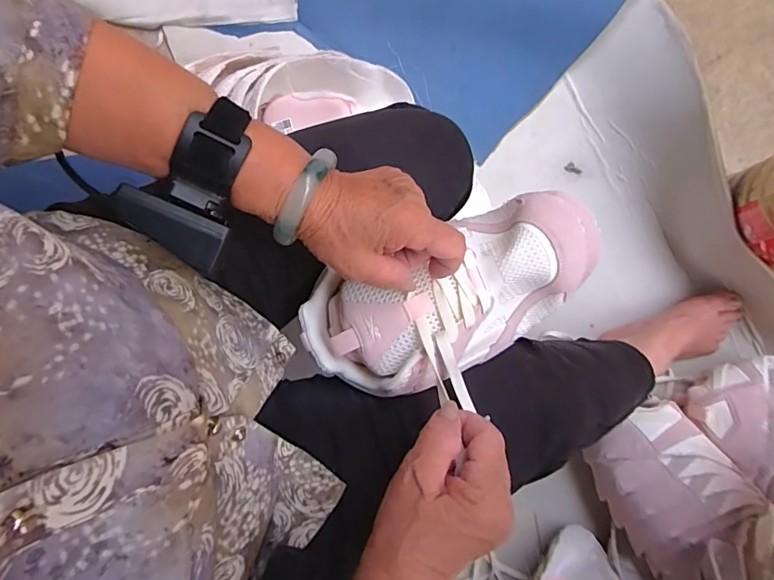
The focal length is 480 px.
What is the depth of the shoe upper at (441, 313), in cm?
36.5
